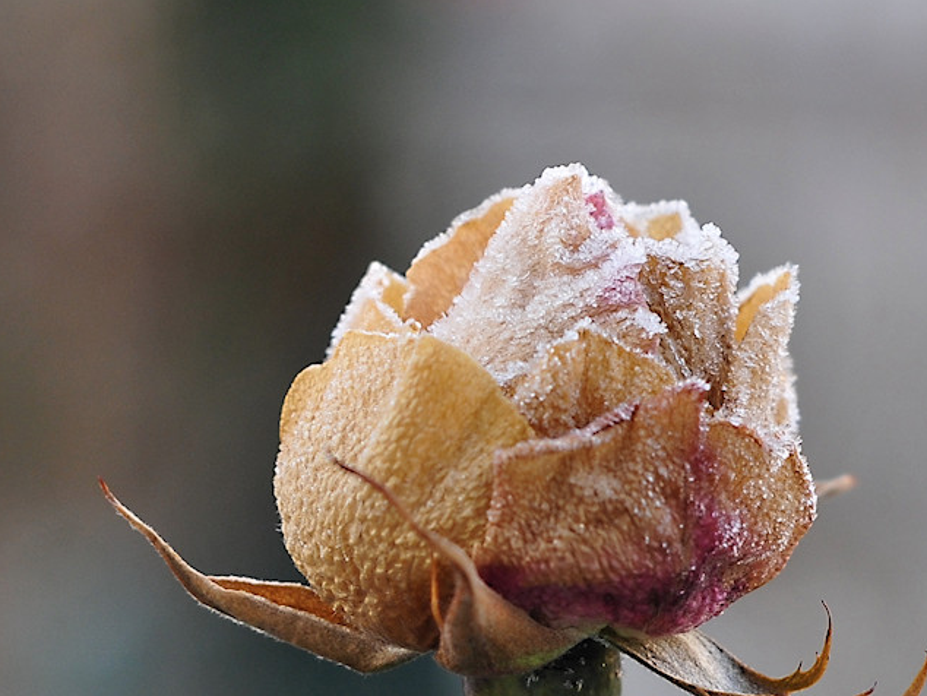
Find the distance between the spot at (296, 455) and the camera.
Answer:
Depth: 4.5 inches.
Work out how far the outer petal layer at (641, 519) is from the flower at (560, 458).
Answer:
Roughly 0.2 inches.
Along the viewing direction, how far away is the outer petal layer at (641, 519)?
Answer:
That's 4.2 inches.
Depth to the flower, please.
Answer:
That's 4.2 inches.
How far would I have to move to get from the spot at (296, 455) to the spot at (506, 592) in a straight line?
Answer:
Around 0.6 inches, point to point.
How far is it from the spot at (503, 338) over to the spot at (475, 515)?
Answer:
About 0.4 inches.
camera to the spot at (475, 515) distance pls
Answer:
Roughly 4.2 inches.
